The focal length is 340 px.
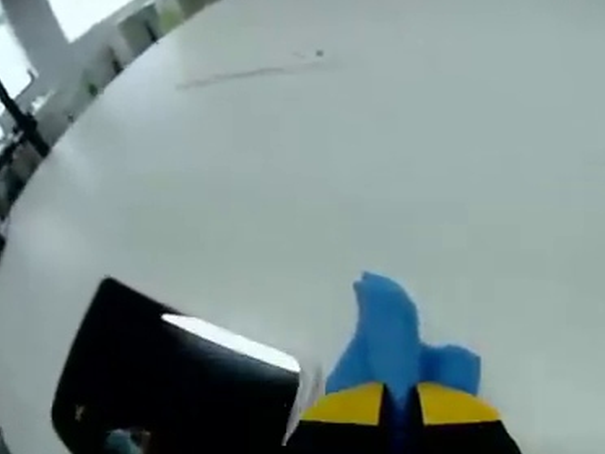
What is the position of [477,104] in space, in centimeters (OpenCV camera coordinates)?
(14.6, -10.8, 25.6)

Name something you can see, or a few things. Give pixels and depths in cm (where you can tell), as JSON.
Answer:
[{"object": "blue cleaning cloth", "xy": [397, 339], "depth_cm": 11.2}, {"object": "mirror", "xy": [178, 396]}]

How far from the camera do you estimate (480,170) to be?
215 millimetres

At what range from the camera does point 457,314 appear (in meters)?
0.165

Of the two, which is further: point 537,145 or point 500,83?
point 500,83

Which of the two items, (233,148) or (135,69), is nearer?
(233,148)

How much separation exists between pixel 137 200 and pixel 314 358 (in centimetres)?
26.7

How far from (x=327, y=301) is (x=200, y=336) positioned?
0.286 ft

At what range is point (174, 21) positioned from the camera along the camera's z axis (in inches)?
124.73

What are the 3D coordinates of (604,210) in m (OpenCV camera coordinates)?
(0.194, -0.012, 0.160)

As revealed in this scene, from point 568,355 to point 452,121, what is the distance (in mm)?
201

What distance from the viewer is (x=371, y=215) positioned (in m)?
0.224

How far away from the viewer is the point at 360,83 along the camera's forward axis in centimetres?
32.9

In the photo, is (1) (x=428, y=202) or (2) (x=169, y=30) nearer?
(1) (x=428, y=202)

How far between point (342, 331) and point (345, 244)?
58 millimetres

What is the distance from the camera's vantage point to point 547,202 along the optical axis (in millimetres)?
181

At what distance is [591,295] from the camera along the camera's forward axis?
5.44 inches

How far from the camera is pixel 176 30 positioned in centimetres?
88.6
